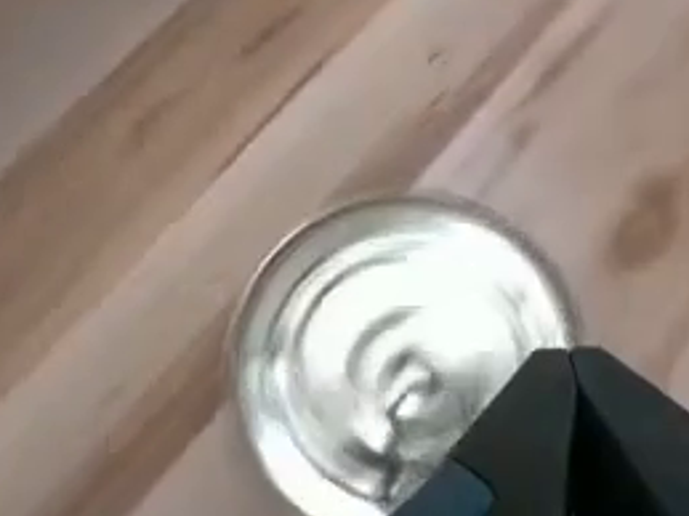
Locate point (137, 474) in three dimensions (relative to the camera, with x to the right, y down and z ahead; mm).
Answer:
(-53, 57, 239)

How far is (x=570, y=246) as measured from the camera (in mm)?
259

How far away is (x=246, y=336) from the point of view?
24.8 cm

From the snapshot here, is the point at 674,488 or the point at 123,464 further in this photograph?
the point at 123,464

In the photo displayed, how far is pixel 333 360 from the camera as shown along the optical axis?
9.72 inches

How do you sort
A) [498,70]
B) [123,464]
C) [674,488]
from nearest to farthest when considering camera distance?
[674,488] → [123,464] → [498,70]

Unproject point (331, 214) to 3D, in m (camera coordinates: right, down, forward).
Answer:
(-0.003, -0.013, 0.257)

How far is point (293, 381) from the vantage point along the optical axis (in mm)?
246

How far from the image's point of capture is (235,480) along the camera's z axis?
0.240m

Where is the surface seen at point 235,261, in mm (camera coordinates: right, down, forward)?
(-29, 1, 253)

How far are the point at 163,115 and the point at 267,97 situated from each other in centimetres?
3.0

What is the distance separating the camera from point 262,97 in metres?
0.264

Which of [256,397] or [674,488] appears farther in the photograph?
[256,397]

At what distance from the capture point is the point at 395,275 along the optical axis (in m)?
0.253

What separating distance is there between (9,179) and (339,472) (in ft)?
0.396

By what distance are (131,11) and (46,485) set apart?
0.135 meters

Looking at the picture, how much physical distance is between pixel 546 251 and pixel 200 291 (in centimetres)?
10.1

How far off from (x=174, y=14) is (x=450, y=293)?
117 millimetres

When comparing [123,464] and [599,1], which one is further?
[599,1]

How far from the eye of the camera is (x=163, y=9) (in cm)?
26.8

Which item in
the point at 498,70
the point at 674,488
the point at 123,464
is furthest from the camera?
the point at 498,70

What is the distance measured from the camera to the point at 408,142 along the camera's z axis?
10.38 inches

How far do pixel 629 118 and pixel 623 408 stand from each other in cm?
20.8
